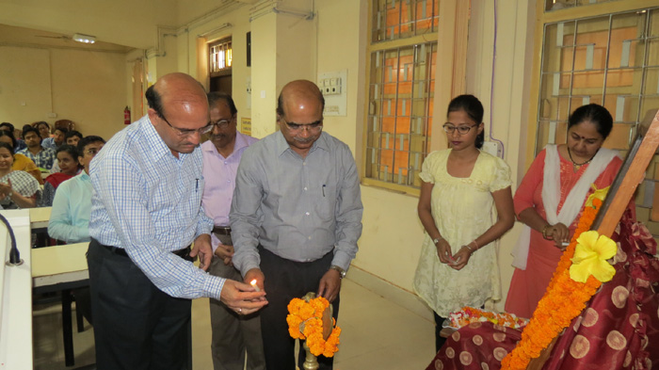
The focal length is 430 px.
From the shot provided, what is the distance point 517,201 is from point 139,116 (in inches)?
445

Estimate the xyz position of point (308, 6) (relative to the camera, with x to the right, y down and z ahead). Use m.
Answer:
(-0.25, -2.13, 5.16)

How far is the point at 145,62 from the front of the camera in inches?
393

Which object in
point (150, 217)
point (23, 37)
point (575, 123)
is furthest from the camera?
point (23, 37)

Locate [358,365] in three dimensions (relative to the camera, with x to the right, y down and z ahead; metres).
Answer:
(0.21, 1.30, 3.12)

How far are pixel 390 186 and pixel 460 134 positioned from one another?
2.03m

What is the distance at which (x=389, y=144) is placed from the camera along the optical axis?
447 cm

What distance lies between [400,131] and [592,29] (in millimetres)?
1848

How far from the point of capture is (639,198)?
271 centimetres

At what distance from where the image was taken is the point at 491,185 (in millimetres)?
2375

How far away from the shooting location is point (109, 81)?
13.4 metres

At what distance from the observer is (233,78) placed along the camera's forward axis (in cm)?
682

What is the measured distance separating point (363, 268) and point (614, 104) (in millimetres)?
2795

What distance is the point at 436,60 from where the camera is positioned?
3732 millimetres

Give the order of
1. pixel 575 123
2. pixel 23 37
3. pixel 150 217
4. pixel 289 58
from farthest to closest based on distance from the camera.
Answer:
pixel 23 37
pixel 289 58
pixel 575 123
pixel 150 217

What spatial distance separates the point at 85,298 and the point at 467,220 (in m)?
2.67

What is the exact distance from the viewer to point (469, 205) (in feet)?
7.89

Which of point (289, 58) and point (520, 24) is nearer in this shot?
point (520, 24)

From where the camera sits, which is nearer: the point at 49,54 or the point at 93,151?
the point at 93,151

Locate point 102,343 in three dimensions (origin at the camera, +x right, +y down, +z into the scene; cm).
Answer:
(-99, 69, 189)

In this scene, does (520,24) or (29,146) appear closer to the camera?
(520,24)

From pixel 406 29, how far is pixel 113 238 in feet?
11.1

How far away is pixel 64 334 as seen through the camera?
117 inches
